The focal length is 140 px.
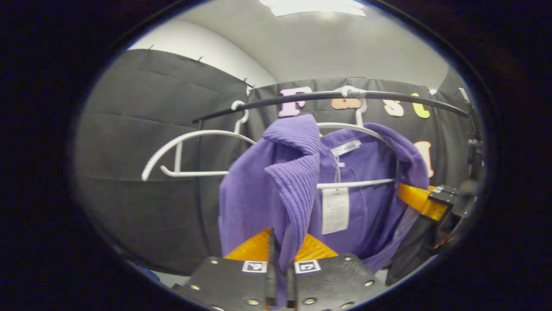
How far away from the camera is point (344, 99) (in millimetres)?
877

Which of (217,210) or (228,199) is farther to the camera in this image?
(217,210)

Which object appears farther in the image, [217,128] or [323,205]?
[217,128]

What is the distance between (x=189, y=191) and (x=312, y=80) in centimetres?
143.2

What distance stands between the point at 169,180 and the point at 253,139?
75.9cm

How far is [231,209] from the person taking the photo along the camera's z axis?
123mm

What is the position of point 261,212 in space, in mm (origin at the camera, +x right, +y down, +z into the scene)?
(-15, 65, 132)

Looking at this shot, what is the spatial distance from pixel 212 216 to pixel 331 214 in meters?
0.993

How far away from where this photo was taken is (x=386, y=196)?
19.6 cm

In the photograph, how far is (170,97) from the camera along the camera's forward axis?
668 mm

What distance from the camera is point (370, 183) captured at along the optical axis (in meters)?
0.192

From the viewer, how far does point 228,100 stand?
3.622 feet

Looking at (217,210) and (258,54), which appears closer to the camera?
(217,210)

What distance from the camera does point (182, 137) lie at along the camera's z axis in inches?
7.55

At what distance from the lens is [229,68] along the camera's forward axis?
4.230 ft

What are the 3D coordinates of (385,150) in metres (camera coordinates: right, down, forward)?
(0.201, -0.014, 0.192)

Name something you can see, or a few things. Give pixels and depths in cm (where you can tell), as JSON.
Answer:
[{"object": "black rail", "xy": [388, 96]}, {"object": "purple garment", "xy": [258, 190], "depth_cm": 13.3}]

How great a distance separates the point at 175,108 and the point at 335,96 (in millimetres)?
987
